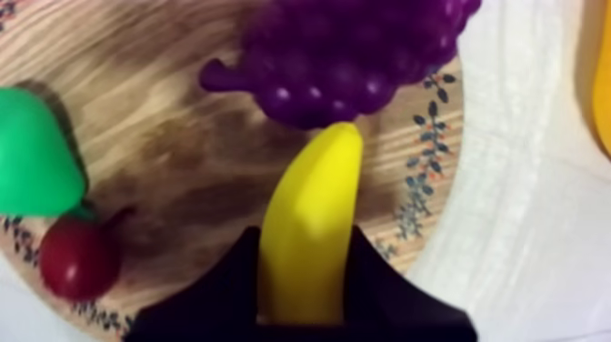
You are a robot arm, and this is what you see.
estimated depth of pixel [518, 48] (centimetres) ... 19.4
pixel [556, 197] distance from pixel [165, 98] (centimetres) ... 27.6
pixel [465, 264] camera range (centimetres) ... 22.2
